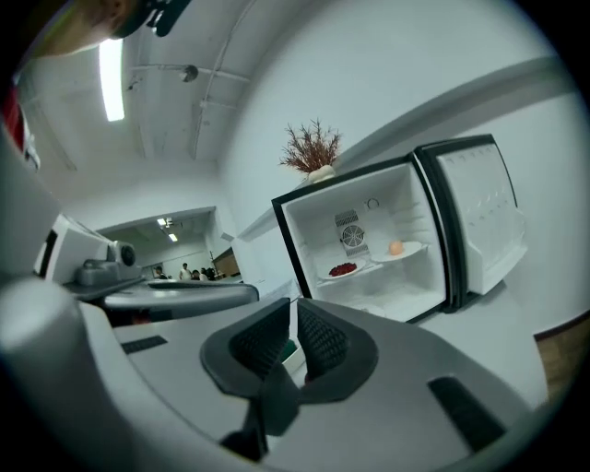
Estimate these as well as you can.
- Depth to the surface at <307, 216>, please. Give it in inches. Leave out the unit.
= 20.4
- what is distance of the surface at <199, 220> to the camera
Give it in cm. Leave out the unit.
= 479.1
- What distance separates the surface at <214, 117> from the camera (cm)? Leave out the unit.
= 155.4
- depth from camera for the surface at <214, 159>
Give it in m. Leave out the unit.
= 2.445
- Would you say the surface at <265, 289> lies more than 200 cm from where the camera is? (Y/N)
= N
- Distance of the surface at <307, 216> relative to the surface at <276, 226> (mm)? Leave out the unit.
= 1100
